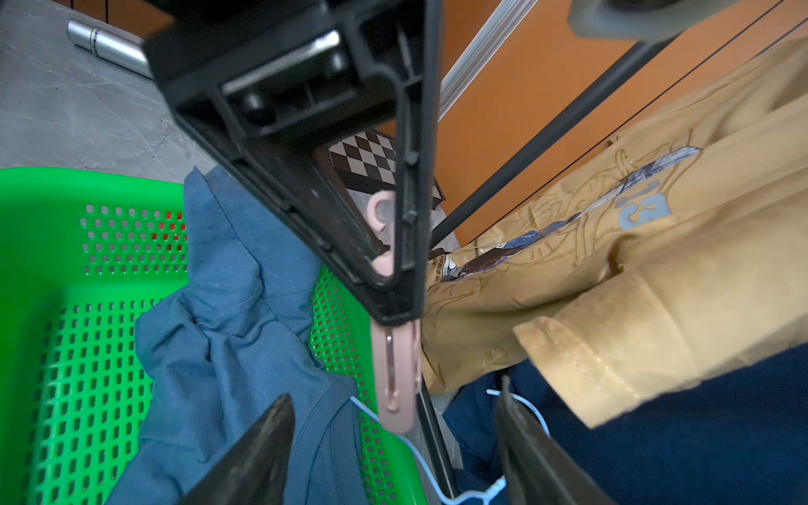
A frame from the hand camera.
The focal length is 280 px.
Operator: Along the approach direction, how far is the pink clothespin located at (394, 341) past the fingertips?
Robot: 8 mm
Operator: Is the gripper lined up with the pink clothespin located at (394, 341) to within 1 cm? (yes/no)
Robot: no
